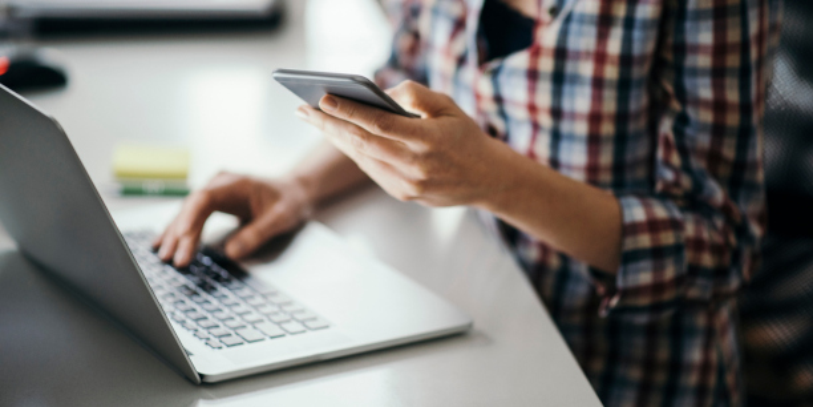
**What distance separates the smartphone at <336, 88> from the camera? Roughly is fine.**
About 35in.

